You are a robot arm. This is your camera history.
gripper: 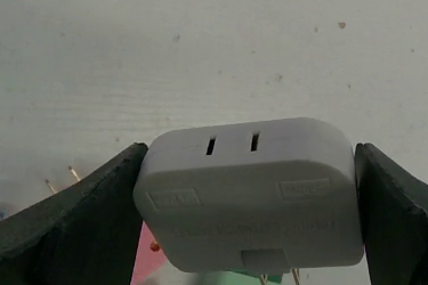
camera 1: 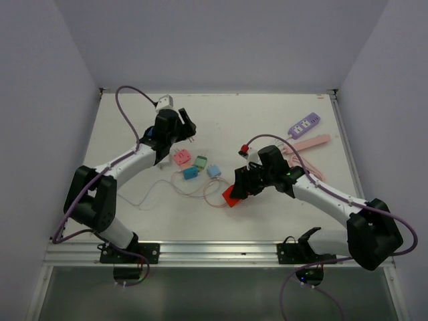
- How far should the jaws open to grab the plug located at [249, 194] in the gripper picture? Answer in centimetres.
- roughly 6.2 centimeters
